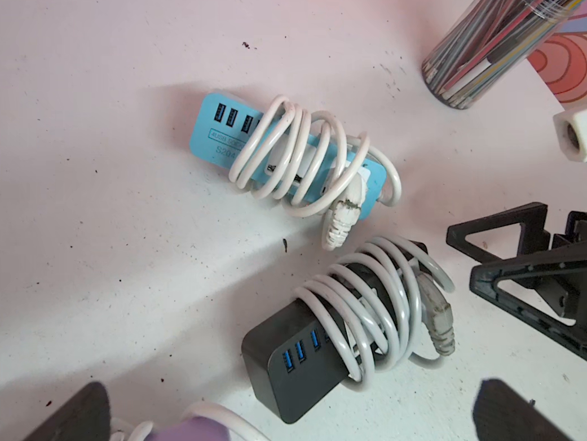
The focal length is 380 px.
Camera's-eye view: which sideways move, right or left, would risk hitting the blue power strip?
left

If I crop the image to keep only what lies right of the gripper, will the blue power strip still be in the crop?
no

